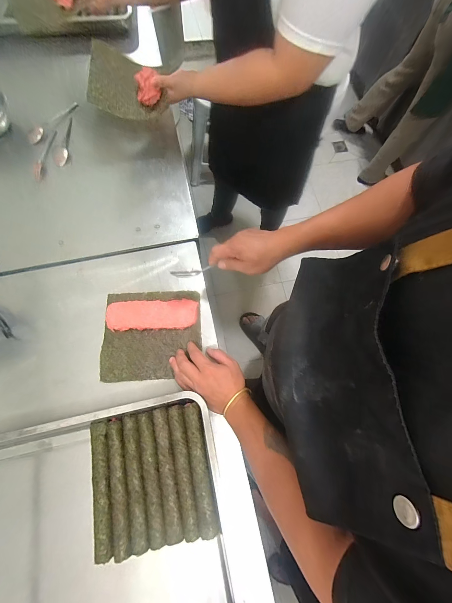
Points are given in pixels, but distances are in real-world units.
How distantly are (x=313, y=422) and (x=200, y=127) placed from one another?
4.728 feet

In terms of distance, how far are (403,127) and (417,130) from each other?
10.3 cm

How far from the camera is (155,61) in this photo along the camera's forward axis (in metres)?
0.775

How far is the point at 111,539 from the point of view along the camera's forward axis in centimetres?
39.3

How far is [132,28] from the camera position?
77.1 centimetres

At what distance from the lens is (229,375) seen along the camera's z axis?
44.5cm

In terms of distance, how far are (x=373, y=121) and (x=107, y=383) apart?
2.106 m

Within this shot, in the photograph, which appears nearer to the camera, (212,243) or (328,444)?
(328,444)

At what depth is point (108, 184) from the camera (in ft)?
2.010

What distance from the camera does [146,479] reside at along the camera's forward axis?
0.416m

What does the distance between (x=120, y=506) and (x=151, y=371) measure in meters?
0.220

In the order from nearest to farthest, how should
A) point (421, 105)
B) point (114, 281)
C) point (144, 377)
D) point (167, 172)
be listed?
point (144, 377), point (114, 281), point (167, 172), point (421, 105)

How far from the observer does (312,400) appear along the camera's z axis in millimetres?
252

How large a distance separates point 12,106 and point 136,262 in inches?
20.86

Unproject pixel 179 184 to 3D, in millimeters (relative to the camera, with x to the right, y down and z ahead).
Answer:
(-117, -292, 608)

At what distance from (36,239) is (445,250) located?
724 millimetres

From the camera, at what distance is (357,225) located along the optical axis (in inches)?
14.91

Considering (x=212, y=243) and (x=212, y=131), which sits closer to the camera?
(x=212, y=131)

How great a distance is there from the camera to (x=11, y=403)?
1.580 feet

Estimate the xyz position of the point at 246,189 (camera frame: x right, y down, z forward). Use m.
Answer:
(0.082, -0.451, 0.974)

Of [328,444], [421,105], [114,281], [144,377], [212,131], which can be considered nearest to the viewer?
[328,444]

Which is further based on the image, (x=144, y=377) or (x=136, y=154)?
(x=136, y=154)

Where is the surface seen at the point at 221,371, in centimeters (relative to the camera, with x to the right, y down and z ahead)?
(-0.8, 12.8, 44.2)
